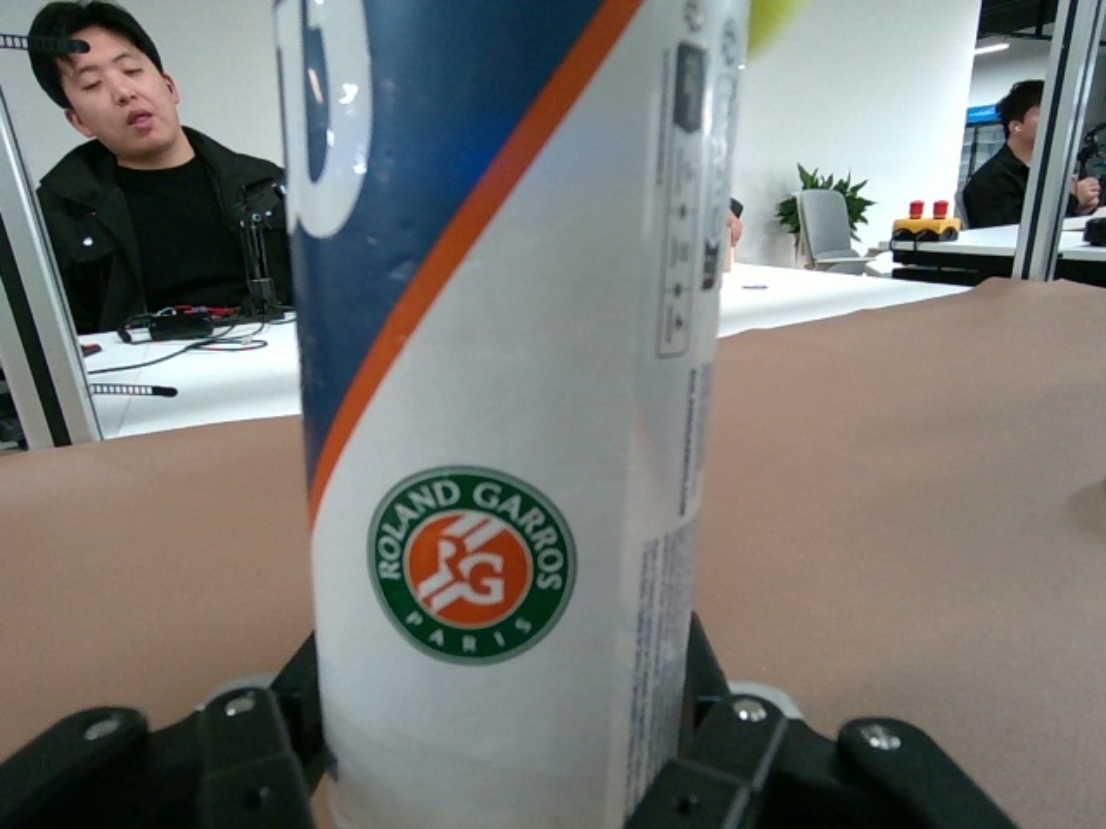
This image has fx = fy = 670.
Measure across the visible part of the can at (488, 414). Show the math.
Physical span: about 5.8 cm
Edges: (303, 414), (707, 414)
Apparent span = 707 - 303 = 404 px
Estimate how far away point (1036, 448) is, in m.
0.426
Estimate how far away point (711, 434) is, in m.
0.478
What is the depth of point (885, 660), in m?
0.245
